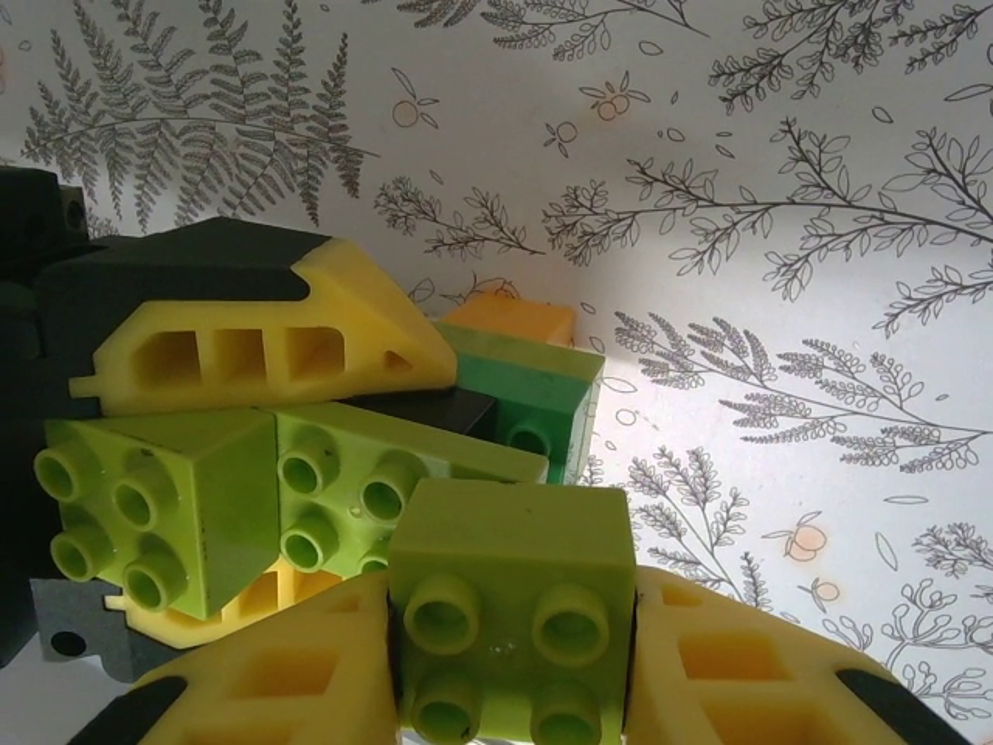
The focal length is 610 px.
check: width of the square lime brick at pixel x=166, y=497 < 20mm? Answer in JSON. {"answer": false}
